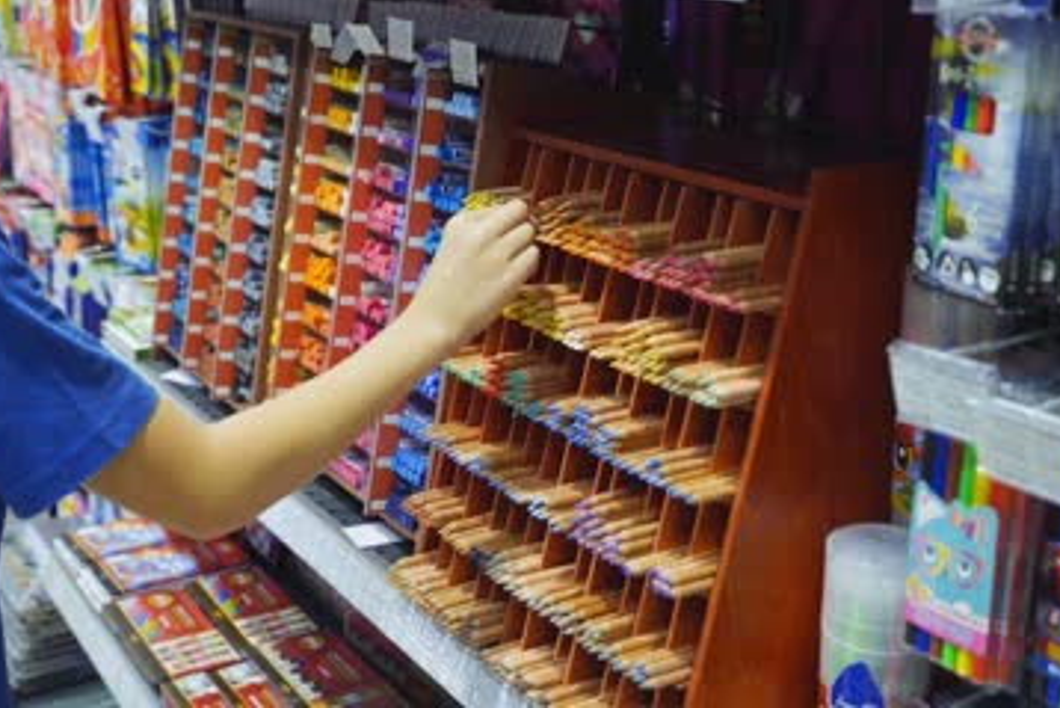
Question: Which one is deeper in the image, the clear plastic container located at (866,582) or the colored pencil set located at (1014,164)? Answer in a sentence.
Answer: That would be the clear plastic container.

